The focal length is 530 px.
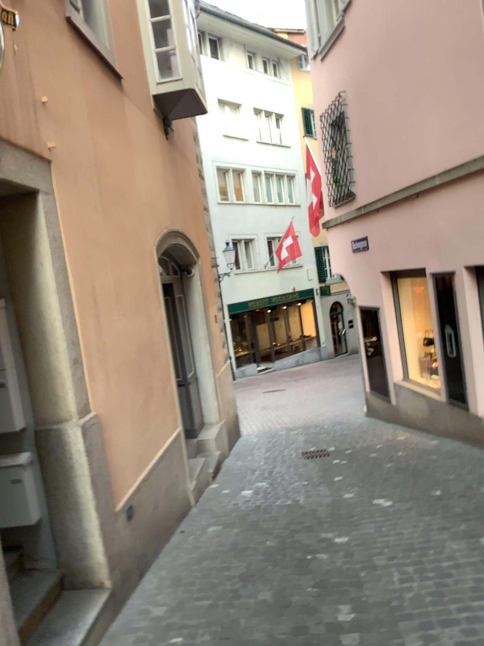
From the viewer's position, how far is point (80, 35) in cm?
403

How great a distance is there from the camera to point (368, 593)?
3.16m

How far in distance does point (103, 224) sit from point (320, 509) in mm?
3075

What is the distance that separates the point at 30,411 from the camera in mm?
3270

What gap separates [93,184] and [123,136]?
1097 mm

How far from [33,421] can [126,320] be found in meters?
1.17

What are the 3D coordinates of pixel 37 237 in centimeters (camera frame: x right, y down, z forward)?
(-119, -49, 309)

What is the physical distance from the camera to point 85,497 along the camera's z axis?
319 cm

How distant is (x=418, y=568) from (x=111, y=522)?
2.00 metres

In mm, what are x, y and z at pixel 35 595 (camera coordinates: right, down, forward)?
(-1164, 1536, 2973)

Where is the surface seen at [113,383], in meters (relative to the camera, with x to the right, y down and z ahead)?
(-0.92, 0.45, 3.79)

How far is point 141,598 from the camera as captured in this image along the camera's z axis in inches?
135

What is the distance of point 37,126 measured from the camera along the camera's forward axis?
3055mm

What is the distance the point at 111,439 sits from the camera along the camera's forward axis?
3668 mm

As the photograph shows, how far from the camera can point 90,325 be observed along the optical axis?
11.6 feet

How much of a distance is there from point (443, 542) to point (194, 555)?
1828mm

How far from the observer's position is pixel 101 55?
4465mm
